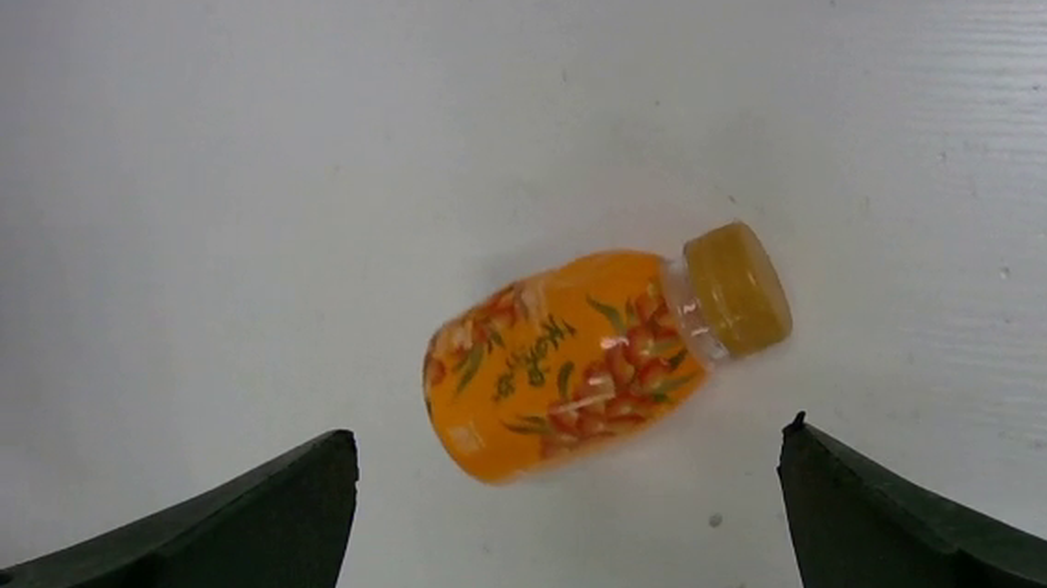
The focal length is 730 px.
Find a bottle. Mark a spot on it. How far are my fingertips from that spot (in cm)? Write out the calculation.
Where the fingertips would meet: pixel (567, 442), depth ≈ 14.9 cm
Bottle: pixel (587, 351), depth ≈ 21.5 cm
Forward = object depth - fingertip depth = 21.5 - 14.9 = 6.6 cm
Right of the fingertips ≈ 0.3 cm
Down from the fingertips ≈ -1.8 cm
Straight-line distance = √(forward² + right² + down²) = √(6.6² + 0.3² + (-1.8)²) = 6.8 cm
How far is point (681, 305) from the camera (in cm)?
21.6
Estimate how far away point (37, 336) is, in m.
0.46
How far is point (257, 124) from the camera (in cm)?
34.7
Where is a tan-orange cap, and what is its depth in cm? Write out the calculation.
Position in the image: (730, 270)
Edge pixels: (709, 233), (766, 347)
Size in the image = √((766 - 709)² + (347 - 233)²) = 127 px
Real size ≈ 3.8 cm
Depth = focal length · real size / size in the image = 730 · 3.8 / 127 = 21.8 cm
